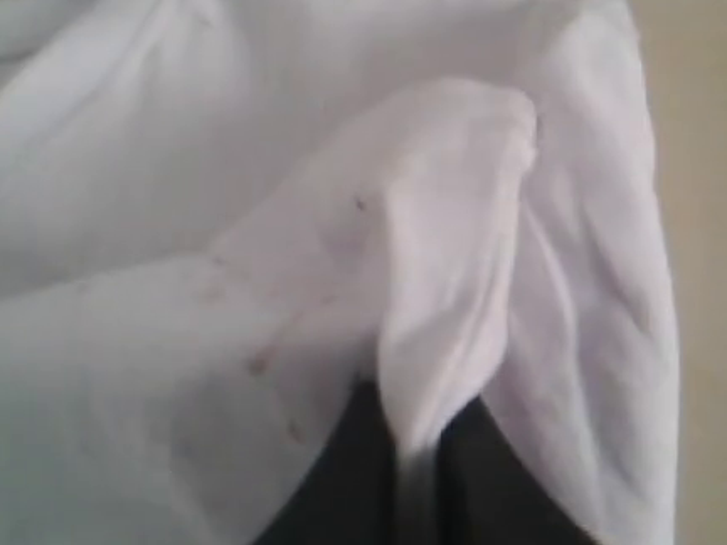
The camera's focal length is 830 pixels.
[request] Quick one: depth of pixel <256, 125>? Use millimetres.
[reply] Pixel <256, 125> has a depth from the camera of 181mm.
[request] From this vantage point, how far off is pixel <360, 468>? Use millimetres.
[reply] The distance between the lens and pixel <360, 468> is 92mm.
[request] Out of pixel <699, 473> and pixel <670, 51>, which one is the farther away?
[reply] Of the two, pixel <699, 473> and pixel <670, 51>, the farther is pixel <670, 51>.
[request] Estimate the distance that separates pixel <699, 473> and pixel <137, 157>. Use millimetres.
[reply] A straight line from pixel <699, 473> to pixel <137, 157> would be 131mm long.
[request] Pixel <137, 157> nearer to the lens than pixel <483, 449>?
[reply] no
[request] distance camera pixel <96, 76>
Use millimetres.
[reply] The depth of pixel <96, 76> is 192mm.
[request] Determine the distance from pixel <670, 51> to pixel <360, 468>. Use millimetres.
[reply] Measured in 3D, the distance from pixel <670, 51> to pixel <360, 468> is 129mm.
